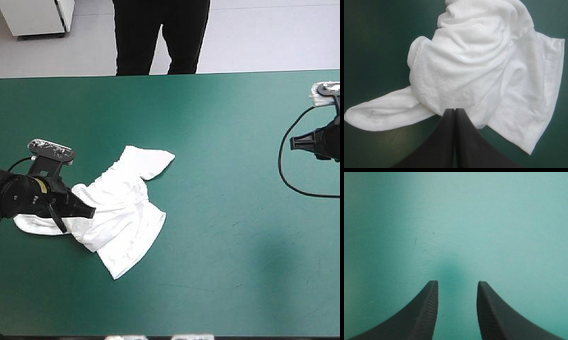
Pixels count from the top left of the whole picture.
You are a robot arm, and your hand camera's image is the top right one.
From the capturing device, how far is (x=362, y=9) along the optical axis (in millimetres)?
285

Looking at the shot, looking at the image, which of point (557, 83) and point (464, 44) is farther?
point (557, 83)

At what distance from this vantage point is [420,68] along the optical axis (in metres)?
0.200

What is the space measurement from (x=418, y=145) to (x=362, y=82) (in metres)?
0.132

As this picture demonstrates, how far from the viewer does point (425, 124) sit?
10.54 inches

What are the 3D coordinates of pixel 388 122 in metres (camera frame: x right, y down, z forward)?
(-0.098, 0.070, 0.257)

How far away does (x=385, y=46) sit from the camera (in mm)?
279

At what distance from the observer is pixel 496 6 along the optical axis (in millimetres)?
207

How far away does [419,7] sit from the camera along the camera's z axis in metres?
0.280

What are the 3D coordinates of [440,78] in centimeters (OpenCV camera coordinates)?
(-1.6, 0.4, 20.3)

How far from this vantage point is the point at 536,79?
0.260 m

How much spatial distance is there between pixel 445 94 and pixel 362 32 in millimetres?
183

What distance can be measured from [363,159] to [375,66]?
14.4cm

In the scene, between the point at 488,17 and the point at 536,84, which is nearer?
the point at 488,17

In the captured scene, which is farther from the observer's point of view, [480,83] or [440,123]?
[480,83]

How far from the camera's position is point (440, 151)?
69 millimetres

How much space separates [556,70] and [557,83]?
2.0cm

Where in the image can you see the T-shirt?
[476,63]
